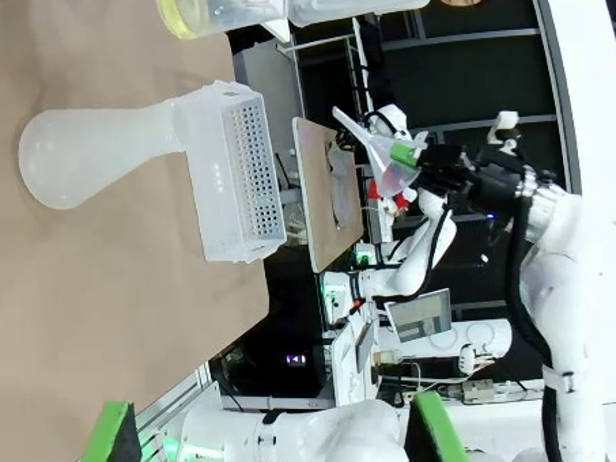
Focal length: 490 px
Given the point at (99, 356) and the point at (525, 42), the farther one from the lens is the point at (525, 42).
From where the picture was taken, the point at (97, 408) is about 47.4 cm away.
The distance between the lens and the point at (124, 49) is 60.8 cm.
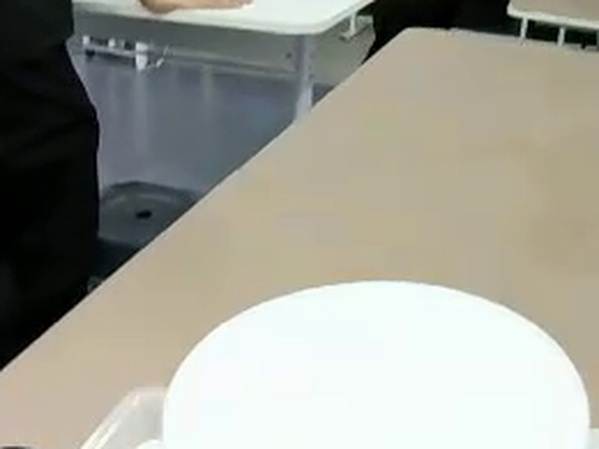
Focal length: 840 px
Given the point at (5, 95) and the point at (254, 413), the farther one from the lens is the point at (5, 95).
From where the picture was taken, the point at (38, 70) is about 108.8 cm away.
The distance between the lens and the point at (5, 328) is 121.0 cm.
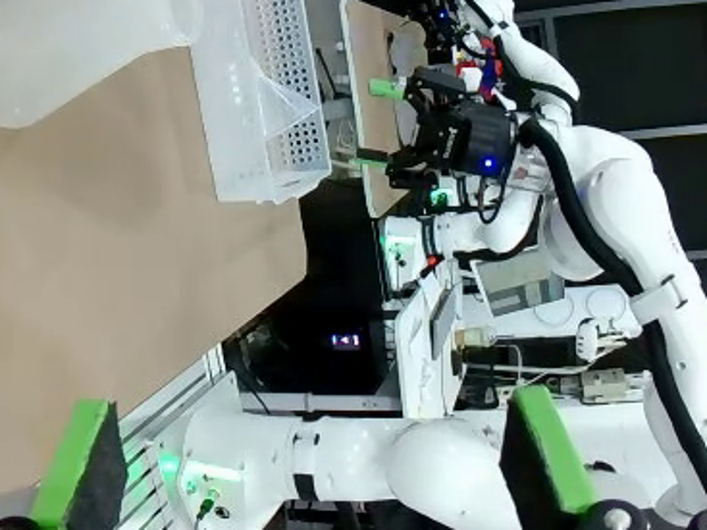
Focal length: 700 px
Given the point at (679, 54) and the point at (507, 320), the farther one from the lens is the point at (679, 54).
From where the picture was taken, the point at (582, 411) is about 471.5 cm away.
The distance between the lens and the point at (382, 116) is 197.5 cm.
